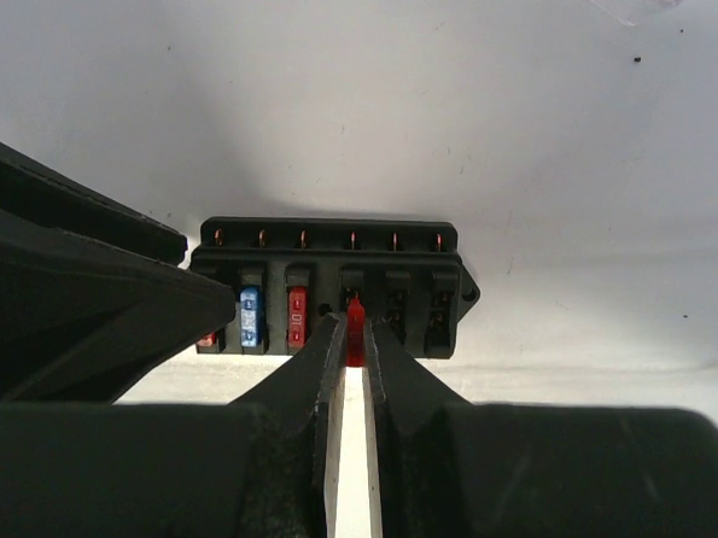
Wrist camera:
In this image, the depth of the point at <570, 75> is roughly 16 centimetres.
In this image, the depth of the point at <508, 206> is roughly 18 centimetres.
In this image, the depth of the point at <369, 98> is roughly 17 centimetres.
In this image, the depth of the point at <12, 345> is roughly 10 centimetres.
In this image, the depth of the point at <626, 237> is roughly 18 centimetres.
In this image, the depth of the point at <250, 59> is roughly 16 centimetres.
